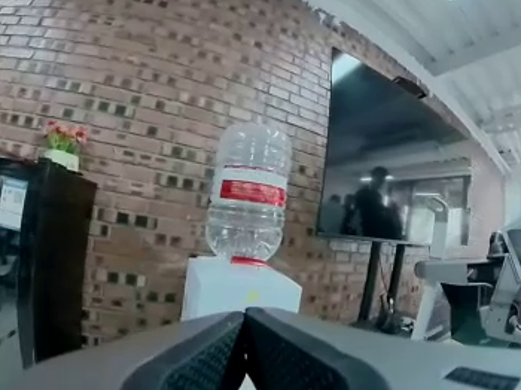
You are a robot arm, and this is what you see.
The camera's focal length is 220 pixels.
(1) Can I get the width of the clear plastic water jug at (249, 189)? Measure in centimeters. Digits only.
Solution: 23.5
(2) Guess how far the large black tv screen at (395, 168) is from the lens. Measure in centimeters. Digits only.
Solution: 88.5
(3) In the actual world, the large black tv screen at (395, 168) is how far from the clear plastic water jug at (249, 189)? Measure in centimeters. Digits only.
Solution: 67.8
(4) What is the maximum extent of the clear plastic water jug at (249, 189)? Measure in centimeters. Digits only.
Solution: 42.4
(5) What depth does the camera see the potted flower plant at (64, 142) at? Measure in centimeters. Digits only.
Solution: 66.9
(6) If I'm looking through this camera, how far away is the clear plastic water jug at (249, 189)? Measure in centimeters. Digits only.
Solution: 66.1
